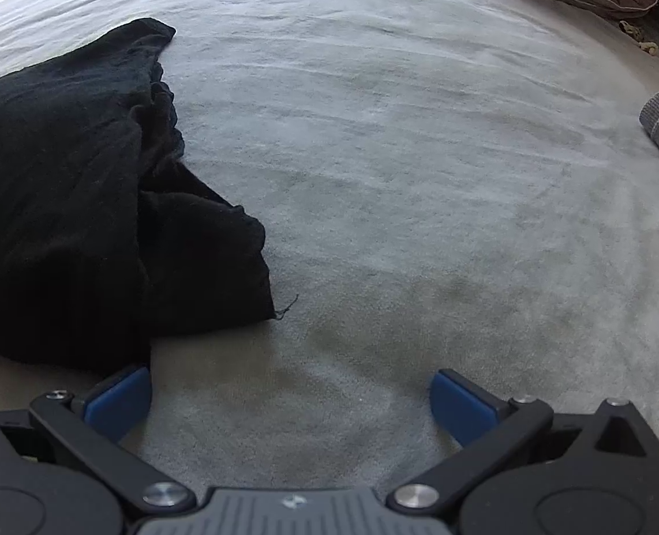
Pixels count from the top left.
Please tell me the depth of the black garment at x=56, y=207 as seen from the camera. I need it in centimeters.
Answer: 13.1 cm
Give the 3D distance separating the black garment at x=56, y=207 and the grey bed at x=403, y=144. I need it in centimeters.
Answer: 18.3 cm
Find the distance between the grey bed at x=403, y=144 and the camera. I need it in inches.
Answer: 9.4 in
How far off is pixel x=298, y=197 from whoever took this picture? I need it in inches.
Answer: 7.8 in
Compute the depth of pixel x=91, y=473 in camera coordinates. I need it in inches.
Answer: 2.3 in
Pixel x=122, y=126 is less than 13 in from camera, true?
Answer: Yes
